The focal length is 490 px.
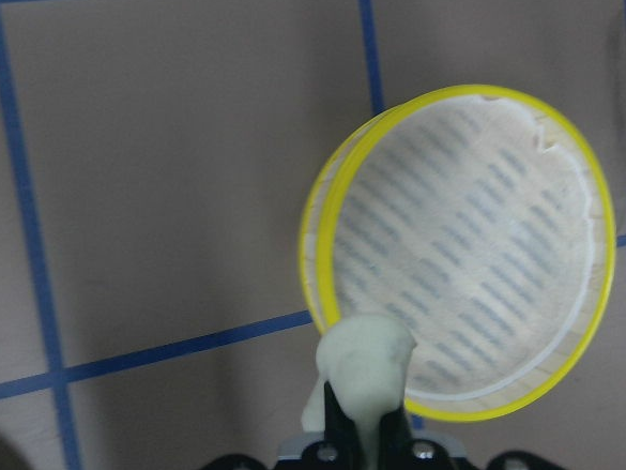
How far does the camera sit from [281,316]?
35.4 cm

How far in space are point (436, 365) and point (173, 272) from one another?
18.4 centimetres

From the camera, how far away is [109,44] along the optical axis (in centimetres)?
31.8

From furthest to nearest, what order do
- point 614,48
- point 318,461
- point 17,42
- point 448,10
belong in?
point 614,48, point 448,10, point 17,42, point 318,461

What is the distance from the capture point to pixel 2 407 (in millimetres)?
313

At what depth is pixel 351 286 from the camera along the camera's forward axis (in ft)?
1.072

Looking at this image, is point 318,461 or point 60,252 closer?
point 318,461

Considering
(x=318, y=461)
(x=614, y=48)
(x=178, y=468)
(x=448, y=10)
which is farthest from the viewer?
(x=614, y=48)

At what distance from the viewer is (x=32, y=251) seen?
313 mm

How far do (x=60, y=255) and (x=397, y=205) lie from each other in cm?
21.9

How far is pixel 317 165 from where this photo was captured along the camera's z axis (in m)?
0.355

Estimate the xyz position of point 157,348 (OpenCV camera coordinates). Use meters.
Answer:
(-0.104, 0.076, 0.334)

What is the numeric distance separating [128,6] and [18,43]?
0.070 meters

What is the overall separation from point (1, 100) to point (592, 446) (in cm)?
52.6

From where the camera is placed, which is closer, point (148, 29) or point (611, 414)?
point (148, 29)

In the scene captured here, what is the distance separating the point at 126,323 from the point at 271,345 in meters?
0.098

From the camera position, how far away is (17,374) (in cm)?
31.4

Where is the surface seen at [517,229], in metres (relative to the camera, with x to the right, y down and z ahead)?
(0.139, -0.004, 0.335)

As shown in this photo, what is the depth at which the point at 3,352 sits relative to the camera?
312mm

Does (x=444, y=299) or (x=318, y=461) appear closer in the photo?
(x=318, y=461)

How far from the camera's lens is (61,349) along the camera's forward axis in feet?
1.049

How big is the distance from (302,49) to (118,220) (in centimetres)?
17.1

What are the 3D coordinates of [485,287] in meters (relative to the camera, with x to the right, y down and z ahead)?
(0.118, 0.036, 0.338)
